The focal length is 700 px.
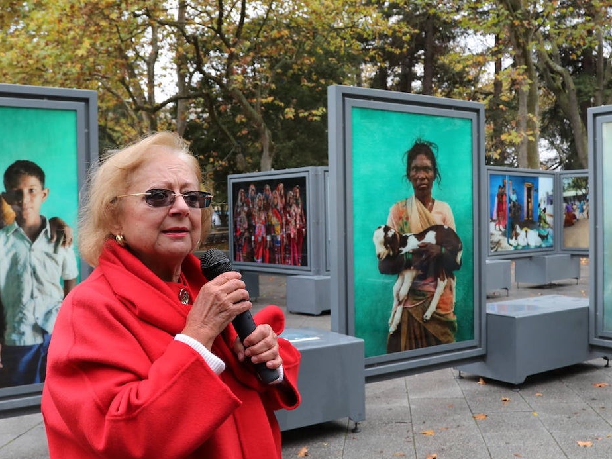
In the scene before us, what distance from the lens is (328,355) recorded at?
5.39 m

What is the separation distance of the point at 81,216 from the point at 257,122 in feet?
60.2

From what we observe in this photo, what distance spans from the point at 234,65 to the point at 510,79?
805 centimetres

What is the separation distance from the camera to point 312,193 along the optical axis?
1347cm

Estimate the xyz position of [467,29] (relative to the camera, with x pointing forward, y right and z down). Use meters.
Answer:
(25.41, 5.75, -7.14)

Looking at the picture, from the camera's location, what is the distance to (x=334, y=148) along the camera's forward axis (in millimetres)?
5633

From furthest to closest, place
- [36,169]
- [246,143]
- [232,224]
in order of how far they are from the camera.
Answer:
[246,143], [232,224], [36,169]

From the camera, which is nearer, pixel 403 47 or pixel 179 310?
pixel 179 310

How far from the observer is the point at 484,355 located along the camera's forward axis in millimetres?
6955

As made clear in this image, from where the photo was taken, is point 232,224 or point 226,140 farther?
point 226,140

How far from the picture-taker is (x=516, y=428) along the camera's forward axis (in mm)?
5540

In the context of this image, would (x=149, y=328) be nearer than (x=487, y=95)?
Yes

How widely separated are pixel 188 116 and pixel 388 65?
24.6ft

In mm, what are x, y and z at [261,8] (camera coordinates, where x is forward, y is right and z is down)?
(20383, -1280, -6409)

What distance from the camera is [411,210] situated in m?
6.20

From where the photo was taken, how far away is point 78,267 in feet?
16.6

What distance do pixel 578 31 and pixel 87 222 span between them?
19.7 metres

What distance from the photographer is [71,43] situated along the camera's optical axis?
1701 cm

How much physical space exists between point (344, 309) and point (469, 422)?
135 centimetres

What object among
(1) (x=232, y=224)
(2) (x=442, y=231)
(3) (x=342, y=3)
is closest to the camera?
(2) (x=442, y=231)

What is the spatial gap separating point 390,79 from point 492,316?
21.8 m

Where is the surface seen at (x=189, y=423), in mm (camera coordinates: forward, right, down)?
(1491, -250, 415)

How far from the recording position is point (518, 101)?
2243 centimetres
